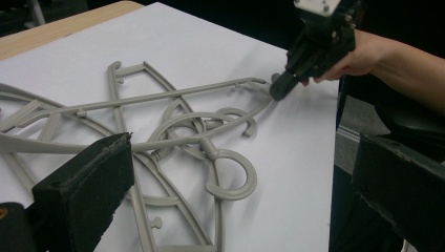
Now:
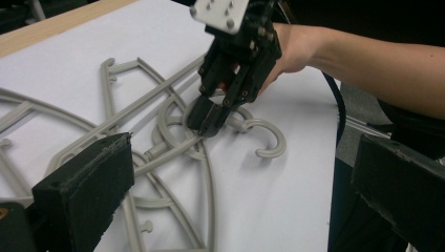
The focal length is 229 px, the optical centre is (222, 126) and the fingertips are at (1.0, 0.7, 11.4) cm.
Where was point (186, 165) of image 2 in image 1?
[193, 165]
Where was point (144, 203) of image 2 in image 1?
[152, 201]
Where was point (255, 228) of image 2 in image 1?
[259, 227]
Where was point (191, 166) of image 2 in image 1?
[198, 167]
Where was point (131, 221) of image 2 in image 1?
[141, 217]
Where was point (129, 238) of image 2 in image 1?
[139, 234]
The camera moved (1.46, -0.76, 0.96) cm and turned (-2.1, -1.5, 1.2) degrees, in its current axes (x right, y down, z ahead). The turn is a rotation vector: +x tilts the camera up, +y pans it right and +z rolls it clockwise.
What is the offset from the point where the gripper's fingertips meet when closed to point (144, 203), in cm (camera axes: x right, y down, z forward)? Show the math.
Match in image 1: (152, 201)
Lens distortion: small
Corrected for the turn = (152, 201) rotated by (2.1, 1.5, -1.2) degrees = (161, 193)
Shift in x = 161 − 144 = 17 px
Pixels from centre = 161 − 222 = -61 px
Depth = (focal length × move right − pixels from centre × move ahead) / shift = (229 × 1.46 − (-61) × 0.96) / 17 = (334.34 − (-58.56)) / 17 = 392.9 / 17 = 23.1 cm
Right of the camera = (x − centre x) × depth / focal length = (144 − 222) × 23.1 / 229 = -7.9 cm
Down from the camera = (y − centre y) × depth / focal length = (203 − 126) × 23.1 / 229 = 7.8 cm
From the fingertips = (right, down, depth) − fingertips = (-7.9, 7.8, 23.1) − (1.0, 0.7, 11.4) = (-8.9, 7.1, 11.7) cm
Would the fingertips close on that exact spot? no
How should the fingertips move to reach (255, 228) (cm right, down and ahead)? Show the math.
Match in image 1: (259, 227)
Lens distortion: small
Corrected for the turn = (259, 227) rotated by (2.1, 1.5, -1.2) degrees = (267, 217)
Shift in x = 267 − 255 = 12 px
Pixels from centre = 267 − 222 = 45 px
Depth = (focal length × move right − pixels from centre × move ahead) / shift = (229 × 1.46 − 45 × 0.96) / 12 = (334.34 − 43.2) / 12 = 291.14 / 12 = 24.3 cm
Right of the camera = (x − centre x) × depth / focal length = (255 − 222) × 24.3 / 229 = 3.5 cm
Down from the camera = (y − centre y) × depth / focal length = (228 − 126) × 24.3 / 229 = 10.8 cm
From the fingertips = (right, down, depth) − fingertips = (3.5, 10.8, 24.3) − (1.0, 0.7, 11.4) = (2.5, 10.1, 12.9) cm
Would the fingertips close on that exact spot? no
